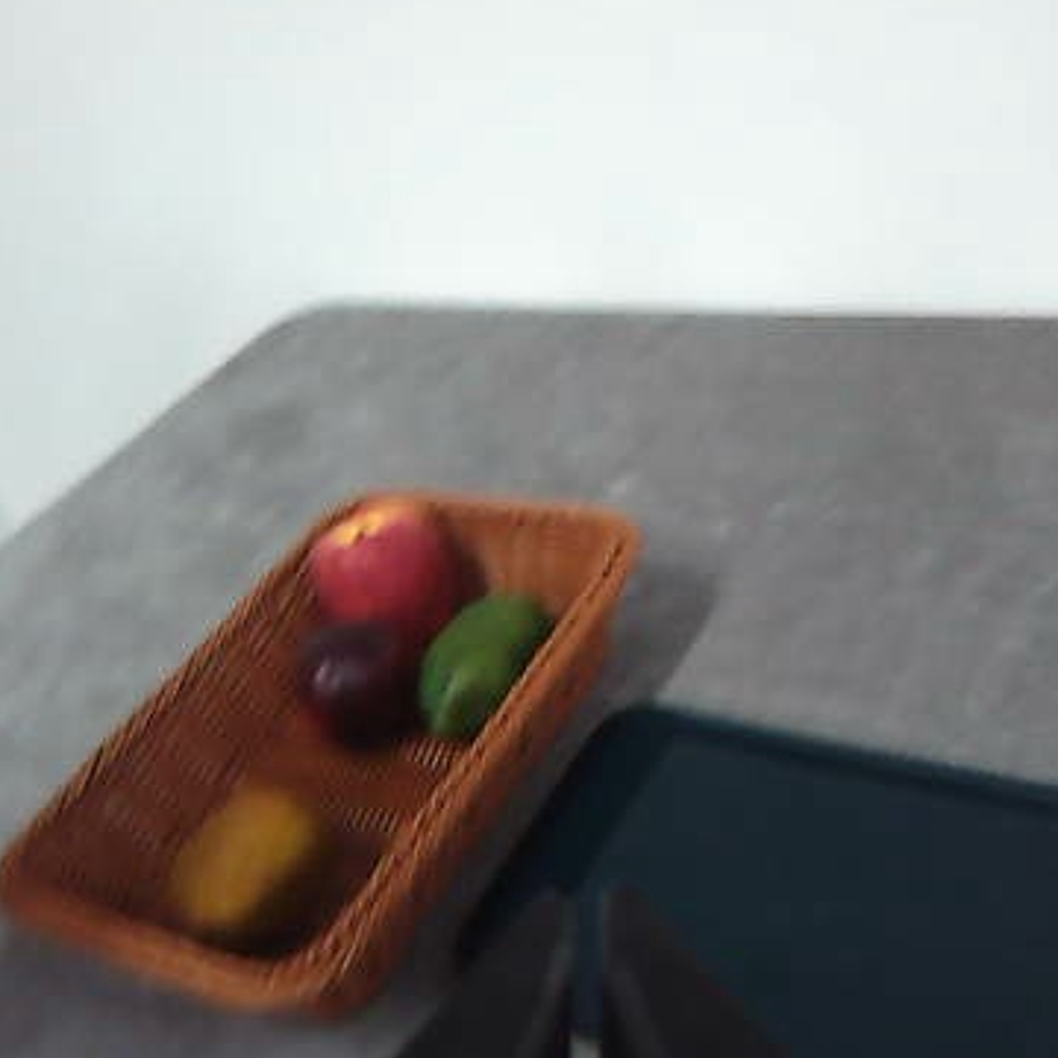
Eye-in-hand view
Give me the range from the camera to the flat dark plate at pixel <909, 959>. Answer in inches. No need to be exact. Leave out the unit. 19
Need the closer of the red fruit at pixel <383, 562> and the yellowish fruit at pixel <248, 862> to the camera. yellowish fruit
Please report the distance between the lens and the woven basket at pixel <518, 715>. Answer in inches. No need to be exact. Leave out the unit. 22
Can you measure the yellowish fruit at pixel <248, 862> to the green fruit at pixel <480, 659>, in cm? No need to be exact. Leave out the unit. 13
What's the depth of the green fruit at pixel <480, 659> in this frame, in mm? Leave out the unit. 586
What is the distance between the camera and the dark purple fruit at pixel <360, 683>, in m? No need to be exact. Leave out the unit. 0.60
